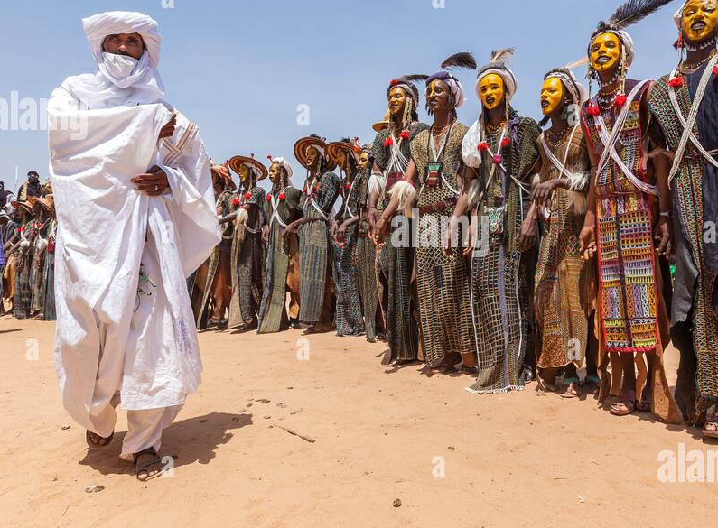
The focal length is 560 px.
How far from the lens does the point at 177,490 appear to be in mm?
3112

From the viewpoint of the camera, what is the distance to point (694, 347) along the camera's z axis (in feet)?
11.2

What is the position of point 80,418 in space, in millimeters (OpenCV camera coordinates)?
(-1542, 877, 3425)

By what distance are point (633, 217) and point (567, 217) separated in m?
0.66

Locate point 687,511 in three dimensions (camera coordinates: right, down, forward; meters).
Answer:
(1.54, 1.16, 2.42)

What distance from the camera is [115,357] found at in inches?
130

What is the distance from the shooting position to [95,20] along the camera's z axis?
3.48 metres

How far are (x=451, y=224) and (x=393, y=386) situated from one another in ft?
5.19

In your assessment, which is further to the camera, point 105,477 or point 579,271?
point 579,271

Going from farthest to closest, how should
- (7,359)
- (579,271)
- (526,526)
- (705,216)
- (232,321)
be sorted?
(232,321) > (7,359) > (579,271) > (705,216) > (526,526)

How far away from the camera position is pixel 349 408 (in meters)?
4.43

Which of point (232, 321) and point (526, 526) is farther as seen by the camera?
point (232, 321)

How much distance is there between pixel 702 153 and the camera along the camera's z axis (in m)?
3.33

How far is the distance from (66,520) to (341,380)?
2.83 meters

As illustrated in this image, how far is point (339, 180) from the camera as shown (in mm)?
8667

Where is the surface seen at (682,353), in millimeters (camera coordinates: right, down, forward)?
(2280, 629, 3654)

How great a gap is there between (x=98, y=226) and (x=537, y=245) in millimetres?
3419

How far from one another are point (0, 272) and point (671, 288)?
48.5 feet

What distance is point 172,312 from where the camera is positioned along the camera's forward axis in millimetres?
3405

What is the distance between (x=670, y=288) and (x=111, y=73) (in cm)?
391

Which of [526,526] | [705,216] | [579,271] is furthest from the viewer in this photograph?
[579,271]

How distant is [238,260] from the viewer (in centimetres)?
985

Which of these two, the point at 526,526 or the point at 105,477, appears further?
the point at 105,477
